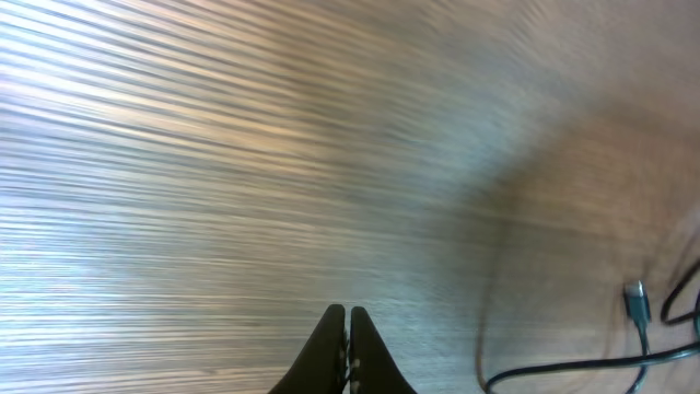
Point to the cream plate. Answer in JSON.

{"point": null}

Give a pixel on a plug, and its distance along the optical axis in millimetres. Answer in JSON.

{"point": [637, 306], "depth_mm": 215}

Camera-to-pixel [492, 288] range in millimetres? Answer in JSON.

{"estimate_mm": 168}

